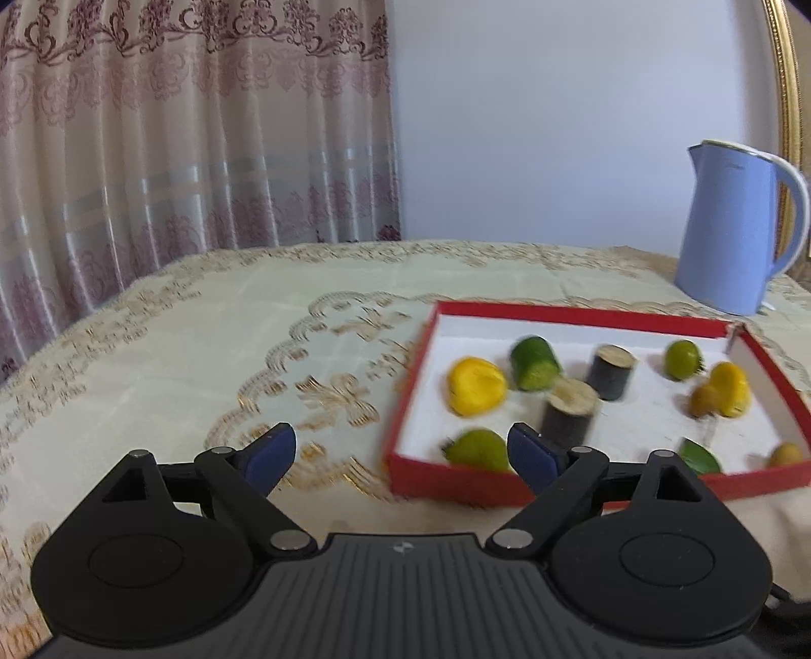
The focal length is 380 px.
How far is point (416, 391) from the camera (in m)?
0.255
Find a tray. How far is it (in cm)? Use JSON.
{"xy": [649, 419], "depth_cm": 22.7}
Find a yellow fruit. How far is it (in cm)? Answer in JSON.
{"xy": [477, 383], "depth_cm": 24.6}
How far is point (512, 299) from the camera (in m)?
0.415
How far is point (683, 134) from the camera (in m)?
0.772
